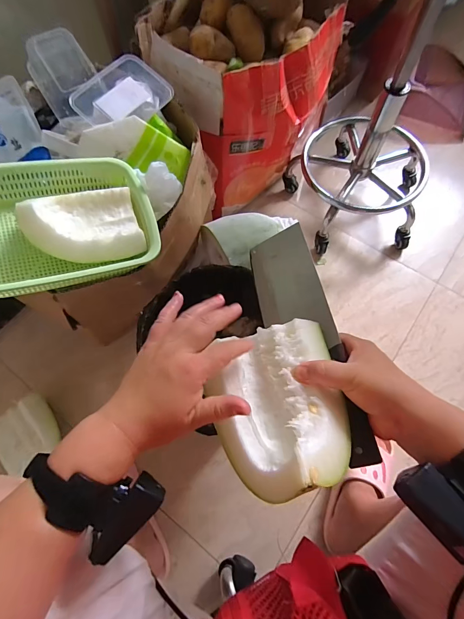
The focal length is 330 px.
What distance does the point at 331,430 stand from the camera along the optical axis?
299 mm

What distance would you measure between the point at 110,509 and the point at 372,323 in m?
0.70

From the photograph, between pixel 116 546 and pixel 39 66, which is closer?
pixel 116 546

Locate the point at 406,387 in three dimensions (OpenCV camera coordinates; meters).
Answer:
(0.156, 0.070, 0.294)

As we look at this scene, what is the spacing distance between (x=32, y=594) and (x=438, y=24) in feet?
6.61

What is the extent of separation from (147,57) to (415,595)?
98.3 centimetres

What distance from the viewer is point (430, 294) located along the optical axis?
0.83m

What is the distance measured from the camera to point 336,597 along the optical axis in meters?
0.31

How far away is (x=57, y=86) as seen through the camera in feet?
1.96

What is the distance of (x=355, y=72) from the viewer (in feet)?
3.35

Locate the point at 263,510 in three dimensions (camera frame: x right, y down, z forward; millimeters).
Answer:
(62, 399, 653)

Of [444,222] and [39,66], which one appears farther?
[444,222]

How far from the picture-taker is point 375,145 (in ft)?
2.50

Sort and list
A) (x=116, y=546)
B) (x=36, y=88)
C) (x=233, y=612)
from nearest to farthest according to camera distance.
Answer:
(x=116, y=546), (x=233, y=612), (x=36, y=88)

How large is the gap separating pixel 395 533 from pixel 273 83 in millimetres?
744

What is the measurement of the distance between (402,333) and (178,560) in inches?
26.78

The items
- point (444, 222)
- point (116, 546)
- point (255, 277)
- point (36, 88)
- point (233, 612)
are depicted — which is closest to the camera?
point (116, 546)

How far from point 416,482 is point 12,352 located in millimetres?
854

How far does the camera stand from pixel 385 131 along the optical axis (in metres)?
0.73

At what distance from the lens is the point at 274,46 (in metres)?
0.74

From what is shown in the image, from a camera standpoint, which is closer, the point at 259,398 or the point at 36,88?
the point at 259,398

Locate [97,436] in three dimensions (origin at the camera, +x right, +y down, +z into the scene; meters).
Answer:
(-0.111, 0.104, 0.271)

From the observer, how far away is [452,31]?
4.308 ft
